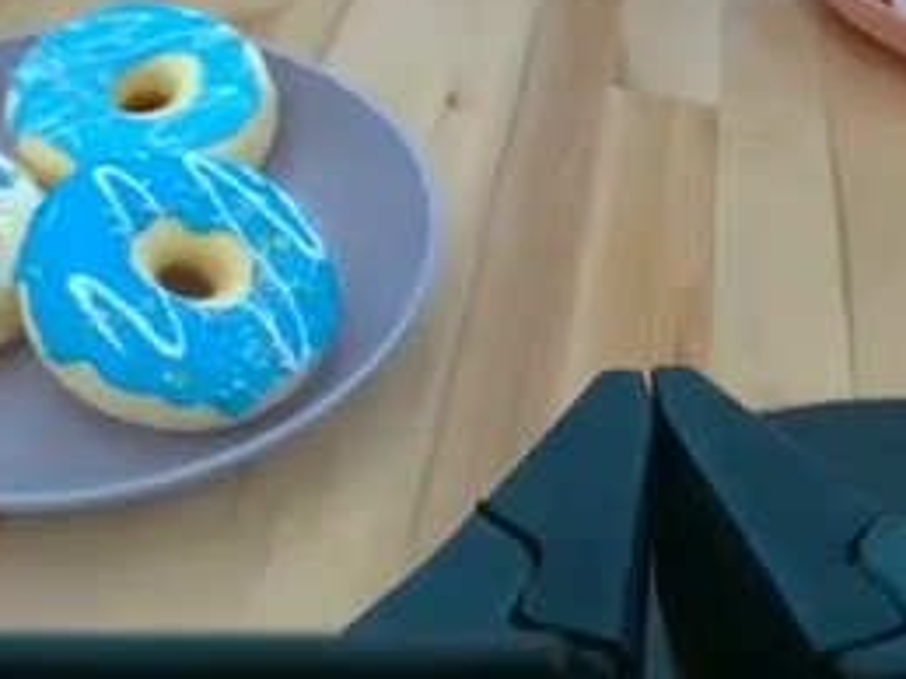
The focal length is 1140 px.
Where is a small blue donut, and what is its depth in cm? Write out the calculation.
Pixel: (183, 362)
Endpoints: (19, 292), (337, 292)
Apparent span = 337 - 19 = 318 px
Physical span ≈ 7.9 cm
Depth = focal length · physical span / apparent span = 1140 · 7.9 / 318 = 28.3 cm
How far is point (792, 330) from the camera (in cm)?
36.4
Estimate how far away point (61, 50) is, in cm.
36.1
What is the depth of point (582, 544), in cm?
7.0
